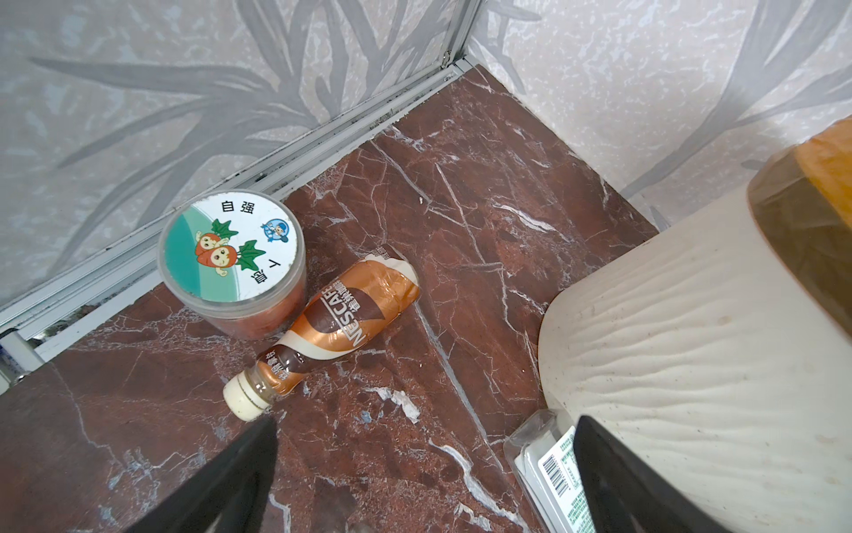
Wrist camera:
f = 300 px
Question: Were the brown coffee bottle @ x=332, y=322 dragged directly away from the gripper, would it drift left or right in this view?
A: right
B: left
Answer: B

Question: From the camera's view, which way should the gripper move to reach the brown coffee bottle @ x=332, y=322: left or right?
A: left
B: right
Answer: A

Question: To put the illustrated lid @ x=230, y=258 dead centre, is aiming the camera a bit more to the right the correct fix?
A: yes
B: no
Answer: B

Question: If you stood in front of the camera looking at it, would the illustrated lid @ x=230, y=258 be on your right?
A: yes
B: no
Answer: A

